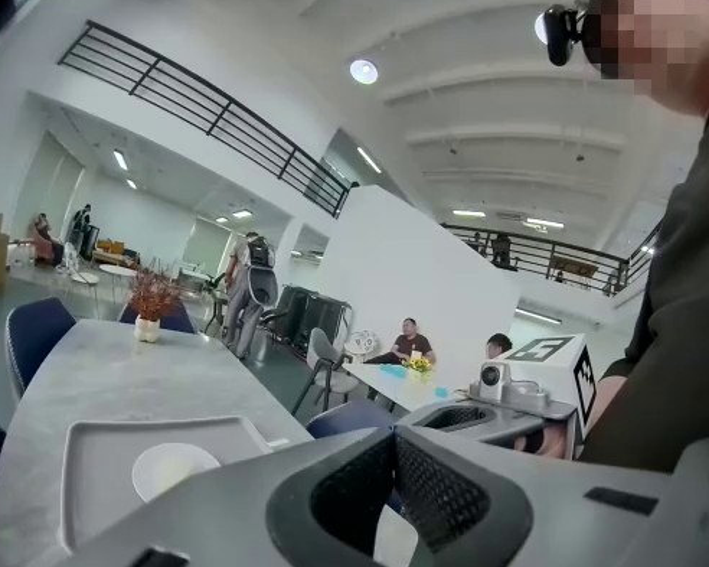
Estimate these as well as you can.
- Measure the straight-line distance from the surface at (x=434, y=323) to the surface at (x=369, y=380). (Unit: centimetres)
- 202.4 centimetres
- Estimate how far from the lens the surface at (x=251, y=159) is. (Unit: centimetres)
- 364.5 centimetres
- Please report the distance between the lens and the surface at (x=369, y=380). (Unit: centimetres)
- 115.9 centimetres
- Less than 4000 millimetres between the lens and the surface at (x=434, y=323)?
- yes
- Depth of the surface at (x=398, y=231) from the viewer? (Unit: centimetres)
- 381.1 centimetres
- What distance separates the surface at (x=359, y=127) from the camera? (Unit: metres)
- 4.842 metres
